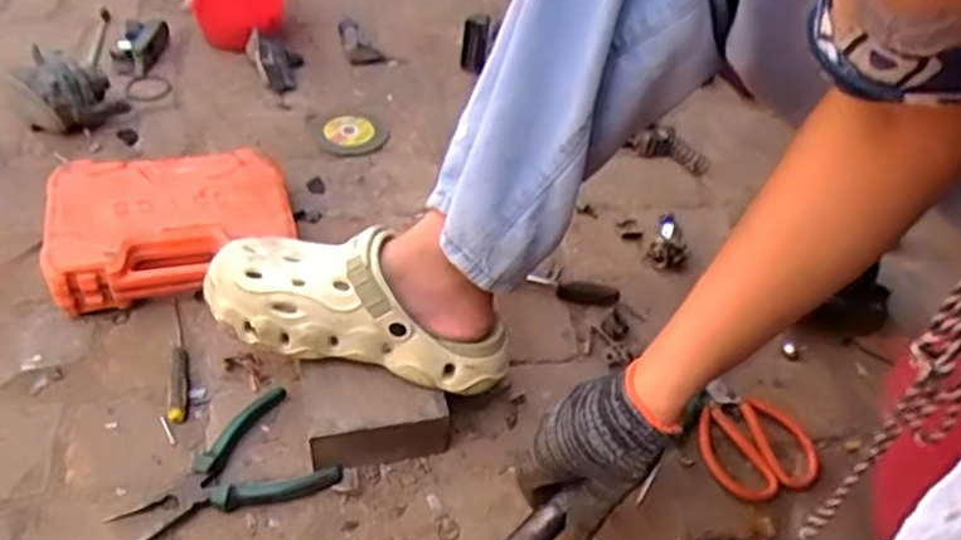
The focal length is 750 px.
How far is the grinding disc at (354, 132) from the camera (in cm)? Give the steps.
Edges: (316, 138), (387, 130)
Physical size ≈ 9.6 cm
Size in pixels = √((387 − 316)² + (138 − 130)²) = 71 px
Distance from the camera = focal length × physical size / size in pixels = 750 × 9.6 / 71 = 101.4 cm
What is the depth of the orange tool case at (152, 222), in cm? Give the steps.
Edges: (39, 253), (292, 207)
Physical size ≈ 28.0 cm
Size in pixels = √((292 − 39)² + (253 − 207)²) = 257 px
Distance from the camera = focal length × physical size / size in pixels = 750 × 28.0 / 257 = 81.7 cm
